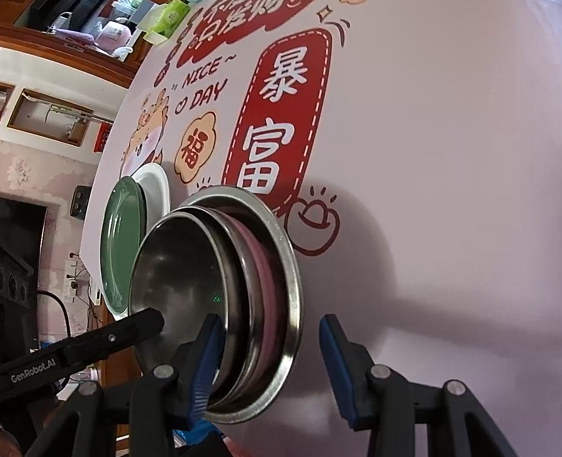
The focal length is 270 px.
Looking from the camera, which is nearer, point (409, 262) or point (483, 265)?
point (483, 265)

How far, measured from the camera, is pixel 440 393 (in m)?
0.065

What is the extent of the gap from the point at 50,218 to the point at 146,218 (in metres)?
1.809

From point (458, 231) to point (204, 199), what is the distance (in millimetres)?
153

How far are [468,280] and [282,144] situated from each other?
0.541ft

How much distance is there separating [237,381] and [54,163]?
6.579 ft

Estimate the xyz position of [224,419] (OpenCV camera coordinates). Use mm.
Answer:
(-30, 104, 115)

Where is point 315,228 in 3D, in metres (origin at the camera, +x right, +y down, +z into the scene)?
(0.023, 0.000, 0.175)

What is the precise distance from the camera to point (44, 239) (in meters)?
1.304

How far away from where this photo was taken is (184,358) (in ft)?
0.269

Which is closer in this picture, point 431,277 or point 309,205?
point 431,277

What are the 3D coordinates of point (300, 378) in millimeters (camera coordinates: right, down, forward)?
(14, 99, 156)

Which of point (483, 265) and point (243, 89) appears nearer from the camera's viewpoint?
point (483, 265)

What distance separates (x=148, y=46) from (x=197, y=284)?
1.790 m

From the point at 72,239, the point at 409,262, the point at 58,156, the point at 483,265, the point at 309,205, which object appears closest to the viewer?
the point at 483,265

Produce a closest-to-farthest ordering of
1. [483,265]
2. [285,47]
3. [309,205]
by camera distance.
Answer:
[483,265] → [309,205] → [285,47]

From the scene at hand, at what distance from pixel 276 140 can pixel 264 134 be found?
0.016 metres

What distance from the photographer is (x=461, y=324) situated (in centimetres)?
10.8

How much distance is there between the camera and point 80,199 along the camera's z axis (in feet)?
4.409

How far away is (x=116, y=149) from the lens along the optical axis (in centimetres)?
53.5

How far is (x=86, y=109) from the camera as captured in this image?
1.343 m

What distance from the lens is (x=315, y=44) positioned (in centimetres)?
21.2

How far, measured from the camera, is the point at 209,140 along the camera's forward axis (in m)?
0.275
